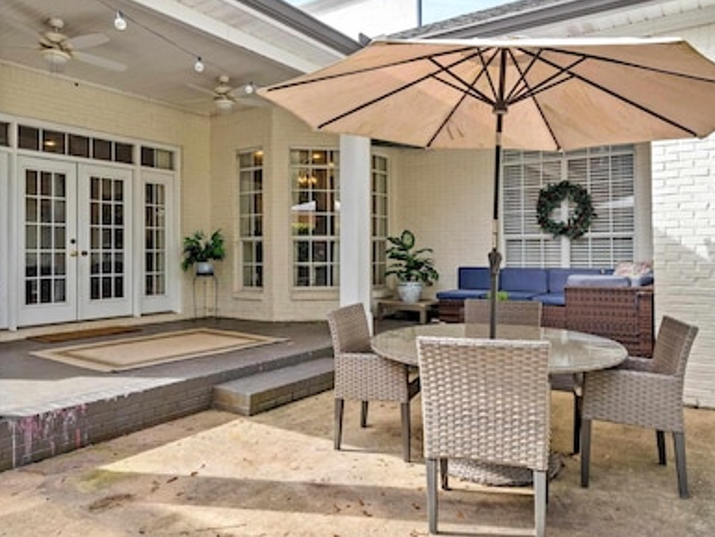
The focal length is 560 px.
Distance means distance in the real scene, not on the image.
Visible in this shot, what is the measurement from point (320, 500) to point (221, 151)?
230 inches

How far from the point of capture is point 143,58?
5.31m

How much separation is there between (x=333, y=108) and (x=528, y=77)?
3.53 feet

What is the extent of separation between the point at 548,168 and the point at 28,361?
6.16m

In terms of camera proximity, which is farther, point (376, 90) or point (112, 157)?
point (112, 157)

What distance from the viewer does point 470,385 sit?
2.25 metres

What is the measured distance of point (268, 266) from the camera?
23.6ft

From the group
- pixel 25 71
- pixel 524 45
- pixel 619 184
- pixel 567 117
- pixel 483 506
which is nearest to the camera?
pixel 524 45

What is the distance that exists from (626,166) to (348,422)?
4.89 m

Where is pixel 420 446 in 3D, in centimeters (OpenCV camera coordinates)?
(37, 105, 334)

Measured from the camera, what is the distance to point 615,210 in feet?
22.2

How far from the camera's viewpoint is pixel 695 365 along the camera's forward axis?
14.1 ft

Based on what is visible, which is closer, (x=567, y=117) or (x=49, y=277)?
(x=567, y=117)

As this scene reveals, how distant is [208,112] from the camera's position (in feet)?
24.6

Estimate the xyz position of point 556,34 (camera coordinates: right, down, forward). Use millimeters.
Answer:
(1631, -1923, 4546)

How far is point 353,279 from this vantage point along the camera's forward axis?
18.1 ft

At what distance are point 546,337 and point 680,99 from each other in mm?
1410

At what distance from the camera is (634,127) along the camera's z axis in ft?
10.3

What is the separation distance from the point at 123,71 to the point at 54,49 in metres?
1.37

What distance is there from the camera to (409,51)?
2.32 m

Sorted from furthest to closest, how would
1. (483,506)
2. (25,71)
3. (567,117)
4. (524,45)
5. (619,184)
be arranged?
(619,184) → (25,71) → (567,117) → (483,506) → (524,45)

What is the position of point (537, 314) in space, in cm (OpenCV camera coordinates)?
(126, 32, 391)

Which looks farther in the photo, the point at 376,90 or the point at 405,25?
the point at 405,25
